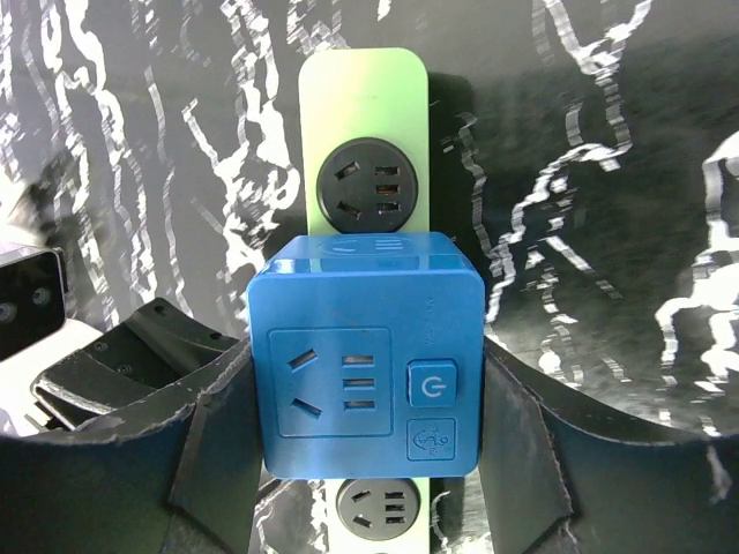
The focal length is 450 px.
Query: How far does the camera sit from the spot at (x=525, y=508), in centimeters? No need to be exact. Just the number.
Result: 9
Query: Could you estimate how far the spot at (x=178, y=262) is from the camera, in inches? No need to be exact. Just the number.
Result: 11
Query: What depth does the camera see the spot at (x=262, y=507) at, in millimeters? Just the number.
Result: 301
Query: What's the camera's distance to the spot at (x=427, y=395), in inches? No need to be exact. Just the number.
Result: 4
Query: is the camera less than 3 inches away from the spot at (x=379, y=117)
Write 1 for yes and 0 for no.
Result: 0
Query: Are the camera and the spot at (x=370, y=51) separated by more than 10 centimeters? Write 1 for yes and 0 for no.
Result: 1
